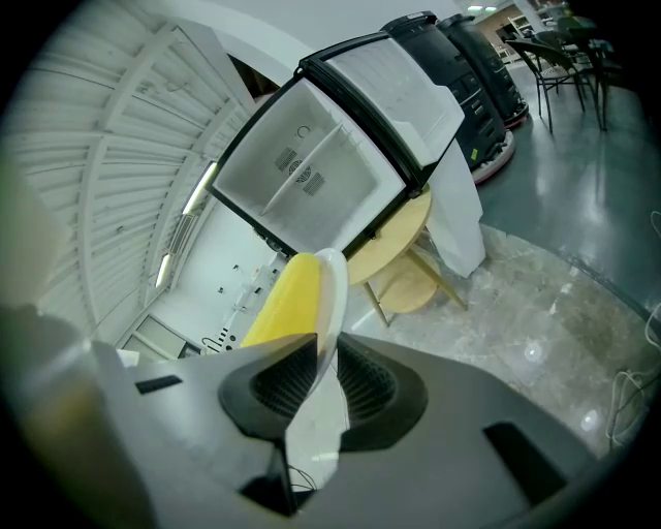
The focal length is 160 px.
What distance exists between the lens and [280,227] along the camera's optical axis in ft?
1.583

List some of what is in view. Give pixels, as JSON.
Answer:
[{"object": "plate", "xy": [333, 293]}]

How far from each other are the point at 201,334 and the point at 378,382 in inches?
237.06

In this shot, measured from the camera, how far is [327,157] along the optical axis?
1.756 ft

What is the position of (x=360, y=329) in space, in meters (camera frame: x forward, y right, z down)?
(1.167, 0.246, 0.535)

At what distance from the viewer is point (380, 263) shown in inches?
15.48

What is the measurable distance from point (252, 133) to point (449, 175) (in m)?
0.694

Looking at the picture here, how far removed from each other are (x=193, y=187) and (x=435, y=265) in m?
3.869

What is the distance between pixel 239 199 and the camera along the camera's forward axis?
1.301 ft

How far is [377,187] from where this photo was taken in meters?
0.553

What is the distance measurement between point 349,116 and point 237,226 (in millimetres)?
3977

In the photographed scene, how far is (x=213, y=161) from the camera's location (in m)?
2.167

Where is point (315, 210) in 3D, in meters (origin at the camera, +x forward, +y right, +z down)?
(0.627, -0.060, -0.213)

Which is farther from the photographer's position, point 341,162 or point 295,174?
point 341,162

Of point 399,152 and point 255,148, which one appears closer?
point 399,152

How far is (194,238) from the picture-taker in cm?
339.4

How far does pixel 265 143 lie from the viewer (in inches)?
17.14

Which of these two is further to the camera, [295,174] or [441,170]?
[441,170]
